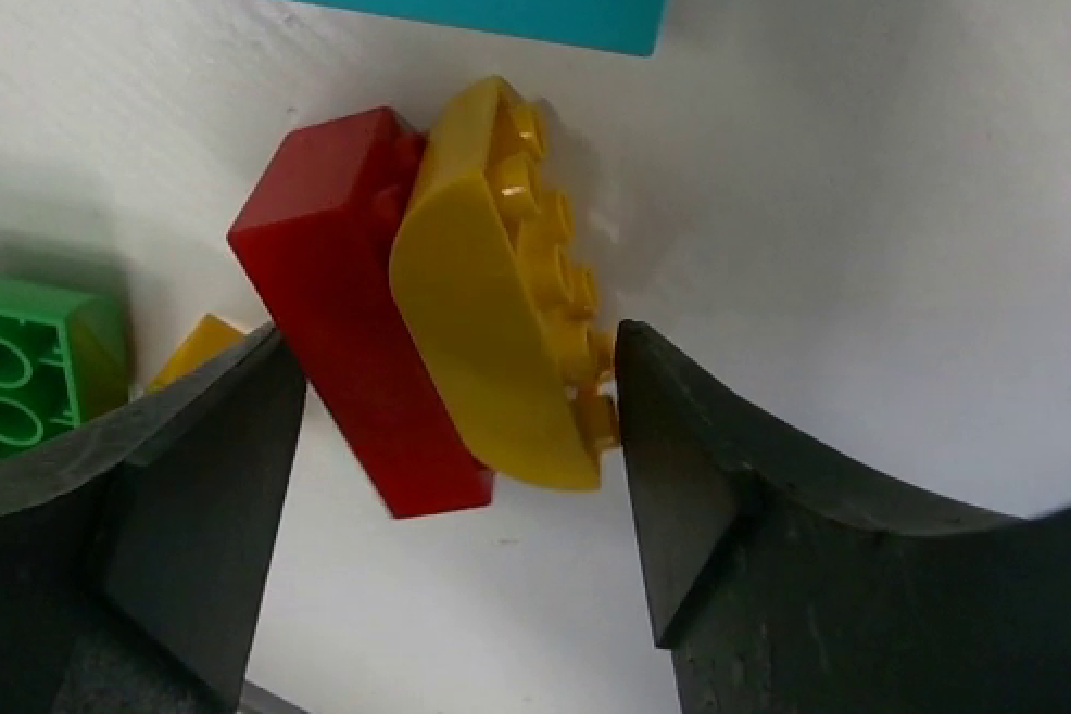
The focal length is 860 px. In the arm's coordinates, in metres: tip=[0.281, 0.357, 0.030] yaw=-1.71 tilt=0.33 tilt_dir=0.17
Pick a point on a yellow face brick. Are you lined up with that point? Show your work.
Yellow face brick: at (498, 307)
Spot straight below the gripper: (457, 339)
Offset right in the picture ≈ 0.009 m
Offset up in the picture ≈ 0.023 m
Picture right, in the arm's axes = (cos(yaw), sin(yaw)) = (cos(-1.71), sin(-1.71)) = (-0.139, -0.990)
Picture up, in the arm's axes = (-sin(yaw), cos(yaw)) = (0.990, -0.139)
Move = offset right × picture right + offset up × picture up = 0.009 × (-0.139, -0.990) + 0.023 × (0.990, -0.139) = (0.022, -0.012) m
Goal = tip + move = (0.281, 0.357) + (0.022, -0.012) = (0.303, 0.345) m
Length of the move = √(0.022² + (-0.012)²) = 0.025 m
Lined up (within 0.02 m)? 0.025 ≥ 0.02, so no
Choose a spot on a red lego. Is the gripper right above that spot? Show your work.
Red lego: at (313, 231)
Spot straight below the gripper: (457, 339)
Offset right in the picture ≈ -0.017 m
Offset up in the picture ≈ 0.033 m
Picture right, in the arm's axes = (cos(yaw), sin(yaw)) = (cos(-1.71), sin(-1.71)) = (-0.139, -0.990)
Picture up, in the arm's axes = (-sin(yaw), cos(yaw)) = (0.990, -0.139)
Move = offset right × picture right + offset up × picture up = -0.017 × (-0.139, -0.990) + 0.033 × (0.990, -0.139) = (0.035, 0.012) m
Goal = tip + move = (0.281, 0.357) + (0.035, 0.012) = (0.316, 0.369) m
Length of the move = √(0.035² + 0.012²) = 0.037 m
Lined up (within 0.02 m)? 0.037 ≥ 0.02, so no
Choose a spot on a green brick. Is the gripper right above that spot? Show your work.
Green brick: at (20, 361)
Spot straight below the gripper: (457, 339)
Offset right in the picture ≈ -0.082 m
Offset up in the picture ≈ -0.008 m
Picture right, in the arm's axes = (cos(yaw), sin(yaw)) = (cos(-1.71), sin(-1.71)) = (-0.139, -0.990)
Picture up, in the arm's axes = (-sin(yaw), cos(yaw)) = (0.990, -0.139)
Move = offset right × picture right + offset up × picture up = -0.082 × (-0.139, -0.990) + (-0.008) × (0.990, -0.139) = (0.003, 0.082) m
Goal = tip + move = (0.281, 0.357) + (0.003, 0.082) = (0.284, 0.439) m
Length of the move = √(0.003² + 0.082²) = 0.082 m
Lined up (within 0.02 m)? 0.082 ≥ 0.02, so no
